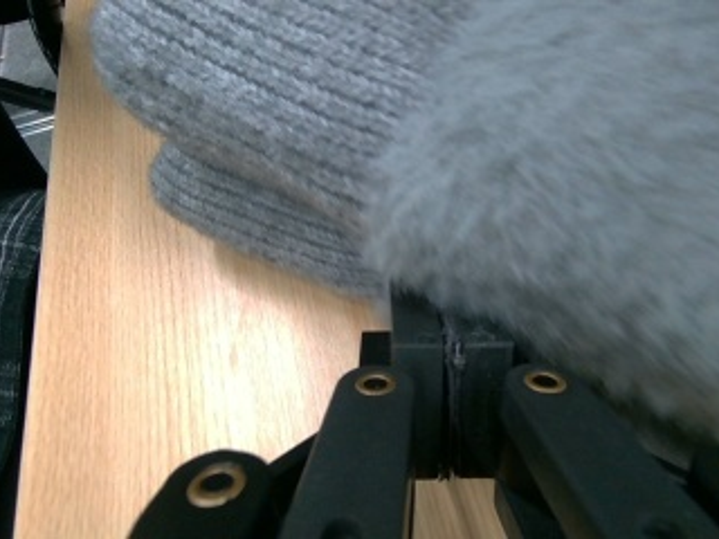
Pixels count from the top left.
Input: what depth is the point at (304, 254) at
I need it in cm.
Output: Somewhere near 11.0cm.
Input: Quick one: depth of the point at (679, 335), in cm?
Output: Roughly 6.7cm.
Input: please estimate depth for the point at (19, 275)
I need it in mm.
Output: 179mm, roughly.
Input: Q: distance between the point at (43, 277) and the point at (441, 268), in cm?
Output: Just about 12.1cm.
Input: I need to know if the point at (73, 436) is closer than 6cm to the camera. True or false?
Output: False
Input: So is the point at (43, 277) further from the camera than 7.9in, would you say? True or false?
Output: False
